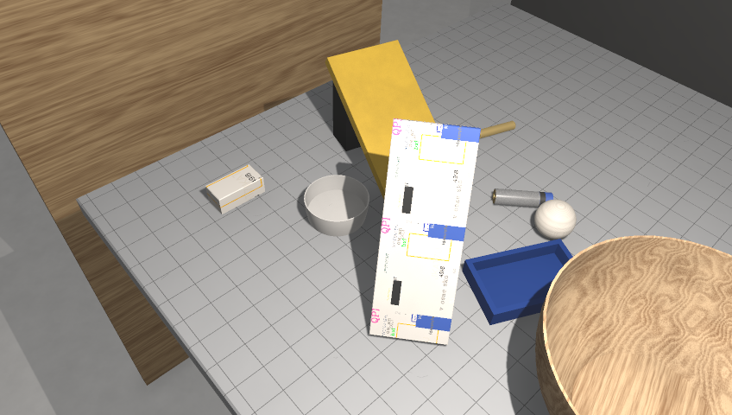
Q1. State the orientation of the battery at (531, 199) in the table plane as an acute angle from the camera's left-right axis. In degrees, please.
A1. about 4 degrees

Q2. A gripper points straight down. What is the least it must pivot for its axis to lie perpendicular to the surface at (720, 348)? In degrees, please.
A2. about 53 degrees

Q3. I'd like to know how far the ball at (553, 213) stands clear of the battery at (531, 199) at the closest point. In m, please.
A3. about 0.012 m

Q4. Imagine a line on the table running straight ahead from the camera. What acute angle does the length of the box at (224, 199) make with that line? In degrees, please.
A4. about 47 degrees

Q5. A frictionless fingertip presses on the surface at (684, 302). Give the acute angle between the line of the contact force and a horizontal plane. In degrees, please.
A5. about 26 degrees

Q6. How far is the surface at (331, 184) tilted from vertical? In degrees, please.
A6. about 6 degrees

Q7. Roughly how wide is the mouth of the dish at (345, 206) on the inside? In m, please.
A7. about 0.068 m

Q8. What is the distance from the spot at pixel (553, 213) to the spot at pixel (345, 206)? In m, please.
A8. about 0.222 m

